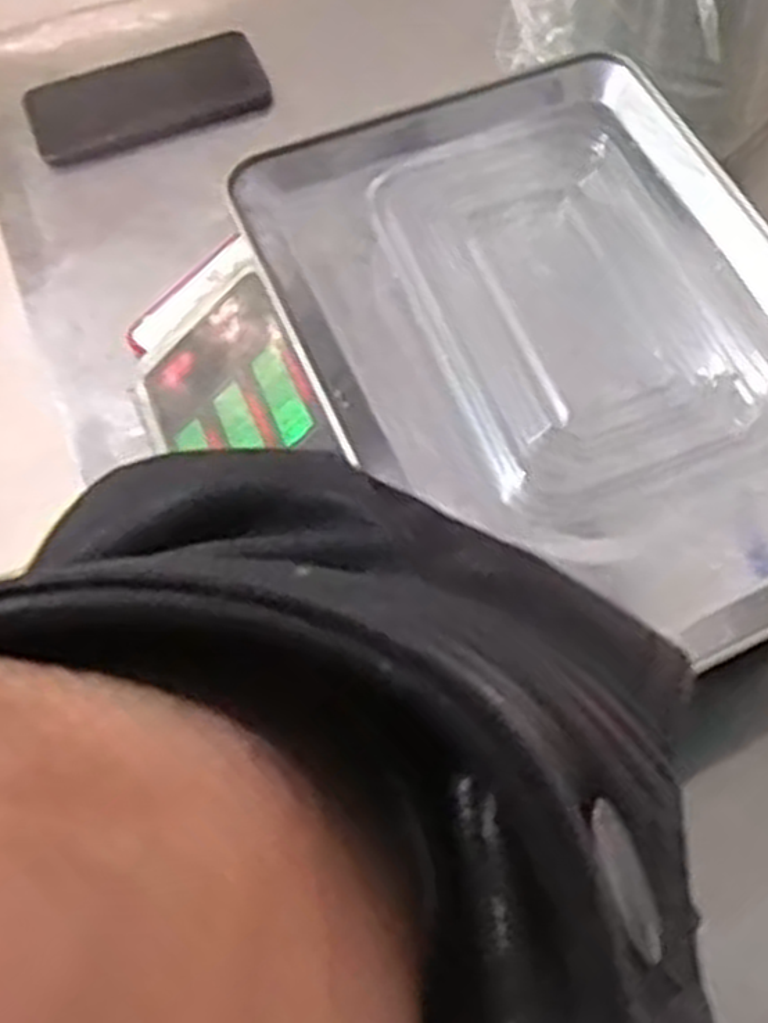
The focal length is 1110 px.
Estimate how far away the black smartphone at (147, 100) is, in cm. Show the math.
Edges: (31, 135), (262, 67)
Physical span parallel to the image plane ≈ 17.1 cm
Apparent span = √((262 − 31)² + (135 − 67)²) = 241 px
Depth = focal length × physical span ÷ apparent span = 1110 × 17.1 ÷ 241 = 78.8 cm
